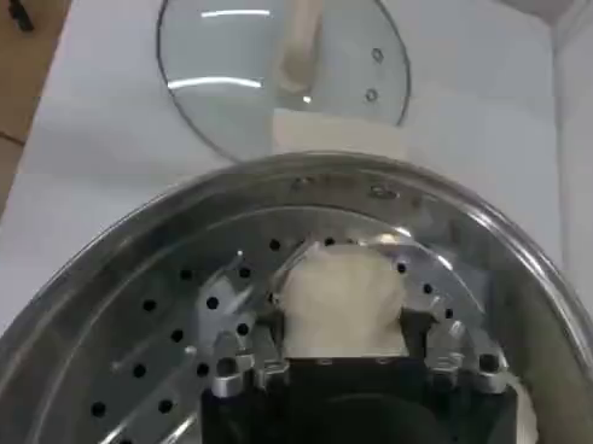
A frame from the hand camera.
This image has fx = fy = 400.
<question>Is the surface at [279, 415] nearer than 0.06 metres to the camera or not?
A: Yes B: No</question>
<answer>B: No</answer>
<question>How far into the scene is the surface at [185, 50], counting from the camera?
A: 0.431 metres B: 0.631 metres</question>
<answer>A: 0.431 metres</answer>
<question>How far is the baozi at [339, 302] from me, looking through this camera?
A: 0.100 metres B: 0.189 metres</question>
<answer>B: 0.189 metres</answer>
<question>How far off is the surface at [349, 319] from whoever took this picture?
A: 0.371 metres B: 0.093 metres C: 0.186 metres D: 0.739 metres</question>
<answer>C: 0.186 metres</answer>
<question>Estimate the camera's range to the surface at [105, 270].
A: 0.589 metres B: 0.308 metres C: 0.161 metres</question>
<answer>C: 0.161 metres</answer>
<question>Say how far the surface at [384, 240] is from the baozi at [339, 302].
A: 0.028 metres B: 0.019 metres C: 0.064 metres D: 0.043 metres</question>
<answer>C: 0.064 metres</answer>
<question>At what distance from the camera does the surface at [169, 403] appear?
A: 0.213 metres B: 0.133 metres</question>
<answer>A: 0.213 metres</answer>
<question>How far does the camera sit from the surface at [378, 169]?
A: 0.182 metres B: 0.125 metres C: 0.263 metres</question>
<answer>A: 0.182 metres</answer>
